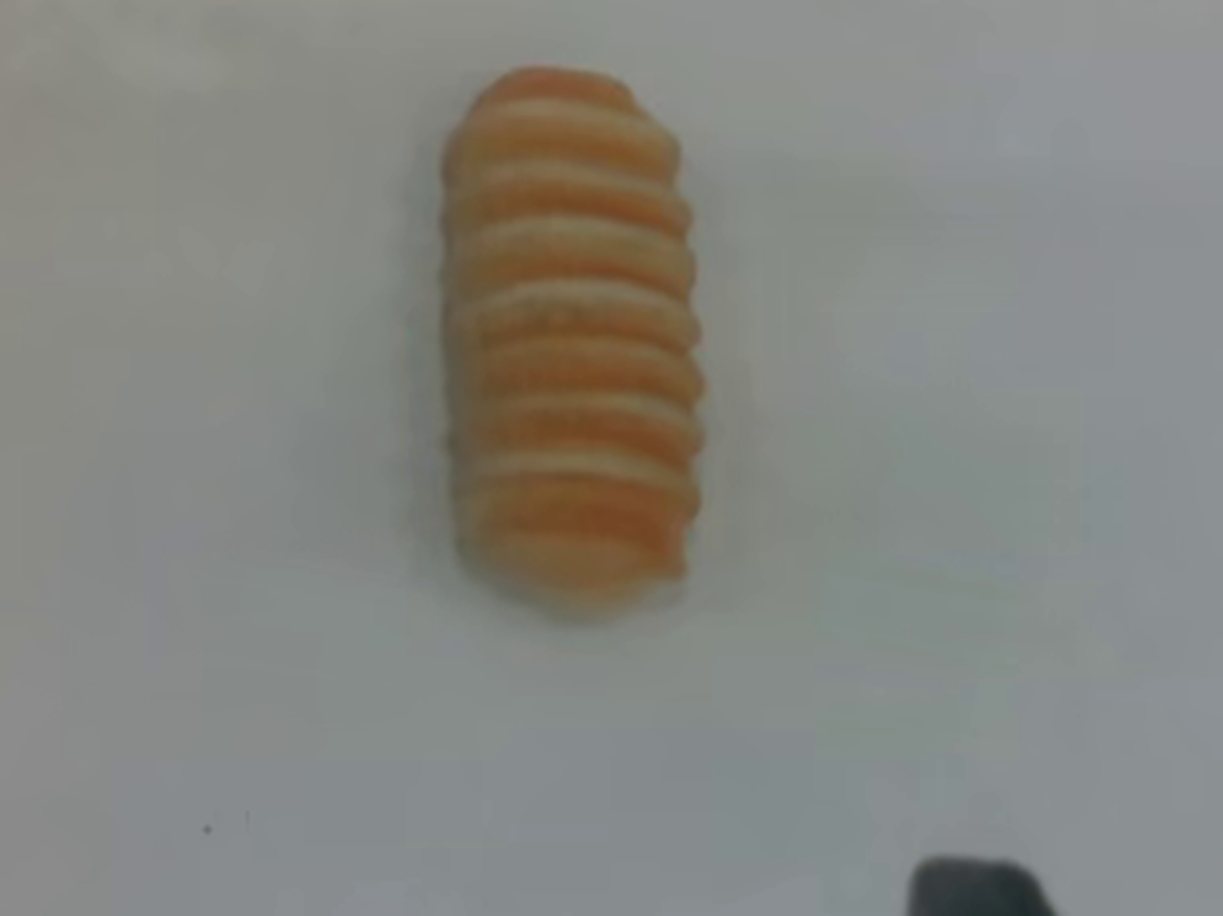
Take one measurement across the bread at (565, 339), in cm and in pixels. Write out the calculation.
True size ≈ 6.2 cm
Edge pixels: (445, 347), (697, 332)
Apparent size = √((697 − 445)² + (347 − 332)²) = 252 px
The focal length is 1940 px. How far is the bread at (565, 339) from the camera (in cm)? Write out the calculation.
Depth = focal length × true size / apparent size = 1940 × 6.2 / 252 = 47.7 cm
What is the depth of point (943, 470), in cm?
50.5
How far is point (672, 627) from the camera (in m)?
0.478
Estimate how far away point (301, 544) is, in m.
0.478
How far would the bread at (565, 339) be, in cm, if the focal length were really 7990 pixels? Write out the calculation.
Depth = focal length × true size / apparent size = 7990 × 6.2 / 252 = 196.6 cm
